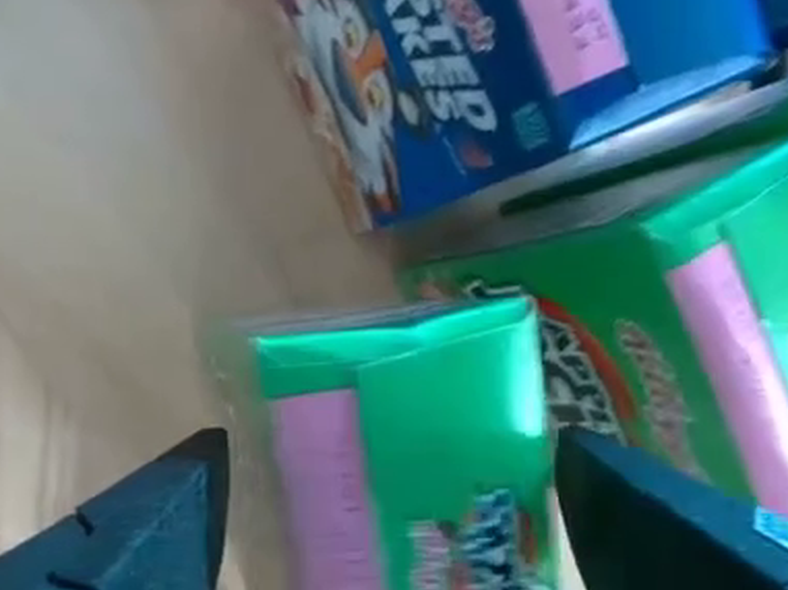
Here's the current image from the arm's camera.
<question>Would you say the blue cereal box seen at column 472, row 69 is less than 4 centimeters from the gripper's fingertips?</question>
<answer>nope</answer>
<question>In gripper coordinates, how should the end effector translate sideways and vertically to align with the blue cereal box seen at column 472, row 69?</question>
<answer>right: 1.4 centimeters, up: 5.9 centimeters</answer>
